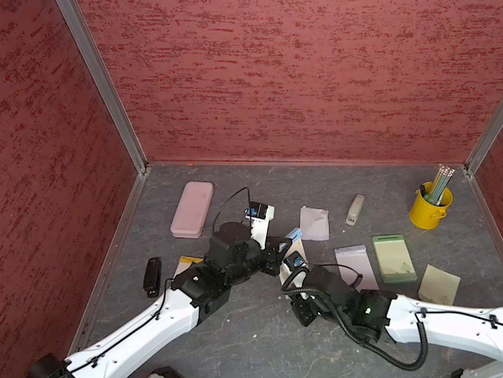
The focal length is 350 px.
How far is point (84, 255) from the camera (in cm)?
94.1
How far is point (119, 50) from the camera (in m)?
0.945
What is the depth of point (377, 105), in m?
1.075
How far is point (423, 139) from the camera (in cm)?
118.0
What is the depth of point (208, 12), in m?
0.860
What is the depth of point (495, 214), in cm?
114.9
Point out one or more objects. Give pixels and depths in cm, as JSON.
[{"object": "bundle of pencils", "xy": [443, 174], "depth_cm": 97.9}, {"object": "yellow pencil cup", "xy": [424, 215], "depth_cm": 101.8}, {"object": "small black device", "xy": [154, 267], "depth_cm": 94.1}]
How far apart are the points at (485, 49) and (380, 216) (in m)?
0.545
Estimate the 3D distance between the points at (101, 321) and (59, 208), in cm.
30.2
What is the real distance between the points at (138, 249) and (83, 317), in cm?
22.1
